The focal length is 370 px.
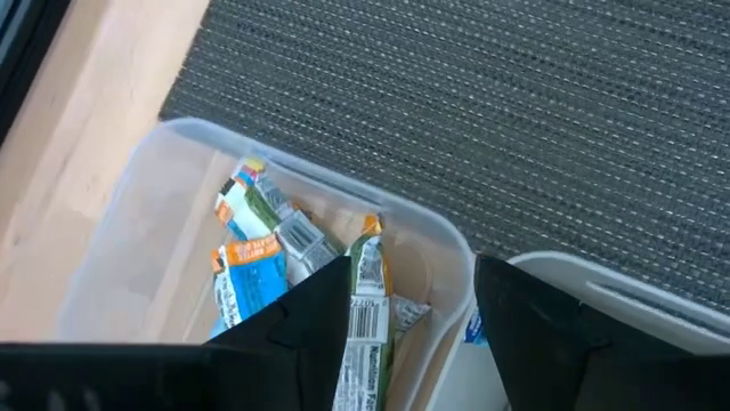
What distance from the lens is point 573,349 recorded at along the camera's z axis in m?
0.060

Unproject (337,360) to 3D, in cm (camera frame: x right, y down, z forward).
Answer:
(-0.7, 3.6, 8.8)

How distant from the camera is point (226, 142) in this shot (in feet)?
0.758

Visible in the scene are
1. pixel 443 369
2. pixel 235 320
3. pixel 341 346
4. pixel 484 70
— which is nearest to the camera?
pixel 341 346

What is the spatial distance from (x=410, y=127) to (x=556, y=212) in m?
0.095

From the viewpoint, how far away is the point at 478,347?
7.69 inches

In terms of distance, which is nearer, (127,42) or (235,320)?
(235,320)

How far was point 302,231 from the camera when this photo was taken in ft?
0.596

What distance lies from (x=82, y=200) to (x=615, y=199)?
32.3cm

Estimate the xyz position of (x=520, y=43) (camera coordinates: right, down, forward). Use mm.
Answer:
(91, -98, 218)

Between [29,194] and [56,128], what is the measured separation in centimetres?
4.7

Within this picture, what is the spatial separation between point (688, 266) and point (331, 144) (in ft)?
0.670

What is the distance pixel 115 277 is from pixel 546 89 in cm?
28.4

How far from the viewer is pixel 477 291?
0.104 meters

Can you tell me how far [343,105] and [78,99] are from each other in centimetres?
18.5

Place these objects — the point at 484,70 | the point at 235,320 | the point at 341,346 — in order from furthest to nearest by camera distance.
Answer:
the point at 484,70 → the point at 235,320 → the point at 341,346

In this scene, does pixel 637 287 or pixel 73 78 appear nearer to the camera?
pixel 637 287

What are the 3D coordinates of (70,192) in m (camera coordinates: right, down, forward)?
(-0.195, -0.011, 0.239)

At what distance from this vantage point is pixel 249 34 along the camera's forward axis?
240 mm

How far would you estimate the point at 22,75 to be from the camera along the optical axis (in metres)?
0.250

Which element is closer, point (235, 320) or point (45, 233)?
point (235, 320)

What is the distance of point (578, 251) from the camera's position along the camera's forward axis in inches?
7.81

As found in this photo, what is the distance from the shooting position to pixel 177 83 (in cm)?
24.1
